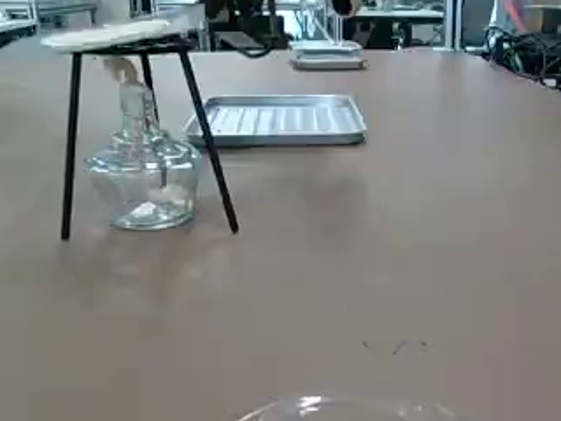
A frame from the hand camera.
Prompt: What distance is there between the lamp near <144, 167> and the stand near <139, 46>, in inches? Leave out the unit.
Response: 3.2

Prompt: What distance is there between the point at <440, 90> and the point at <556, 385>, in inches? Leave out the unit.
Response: 34.8

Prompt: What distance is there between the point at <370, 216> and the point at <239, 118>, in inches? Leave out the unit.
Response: 15.0

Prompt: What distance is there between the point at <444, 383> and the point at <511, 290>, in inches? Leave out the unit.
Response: 4.4

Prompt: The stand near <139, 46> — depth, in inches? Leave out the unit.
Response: 17.9

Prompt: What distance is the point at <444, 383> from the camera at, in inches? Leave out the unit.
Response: 11.4

